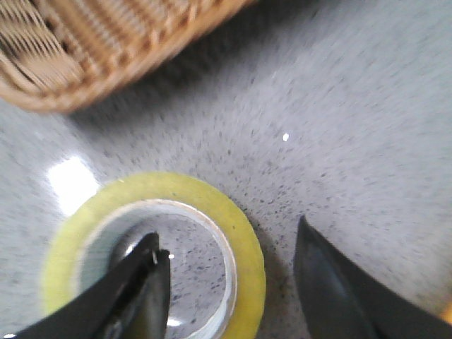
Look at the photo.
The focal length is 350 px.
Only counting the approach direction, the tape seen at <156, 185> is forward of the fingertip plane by 2.7 in.
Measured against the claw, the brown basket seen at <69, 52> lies left.
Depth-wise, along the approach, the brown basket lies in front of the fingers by 5.7 in.
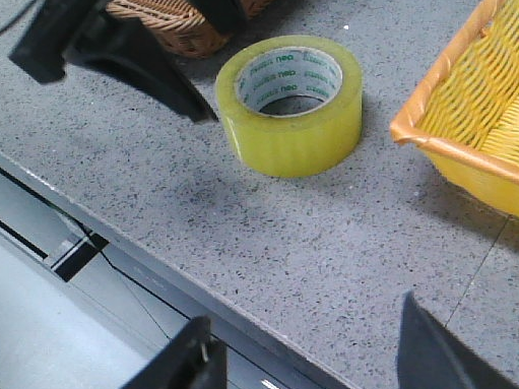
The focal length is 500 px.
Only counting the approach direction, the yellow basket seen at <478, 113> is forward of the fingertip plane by 10.3 in.
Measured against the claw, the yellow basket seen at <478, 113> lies right.
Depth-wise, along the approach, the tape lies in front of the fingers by 9.9 in.
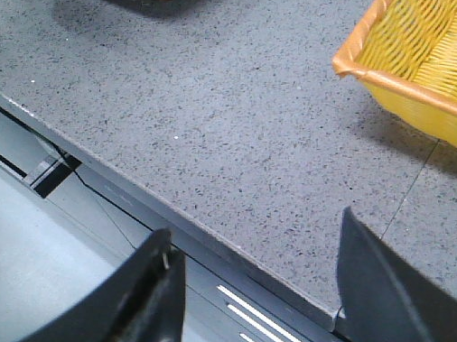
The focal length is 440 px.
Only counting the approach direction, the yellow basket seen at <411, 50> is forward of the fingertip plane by 10.3 in.
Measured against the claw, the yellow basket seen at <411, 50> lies right.
